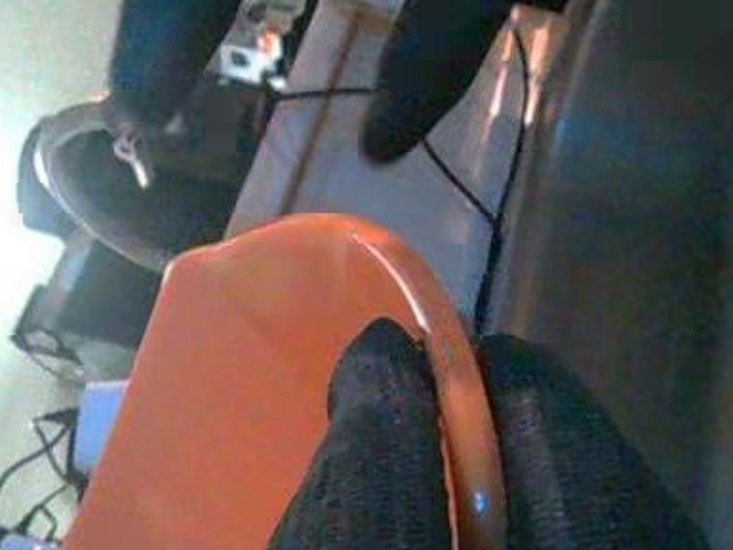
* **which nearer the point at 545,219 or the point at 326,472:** point at 326,472
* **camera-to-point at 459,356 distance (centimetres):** 8.4
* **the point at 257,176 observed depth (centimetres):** 66.9
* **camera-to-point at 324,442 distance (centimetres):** 7.5
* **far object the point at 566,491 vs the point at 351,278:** point at 351,278
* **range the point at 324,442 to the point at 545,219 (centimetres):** 53.8
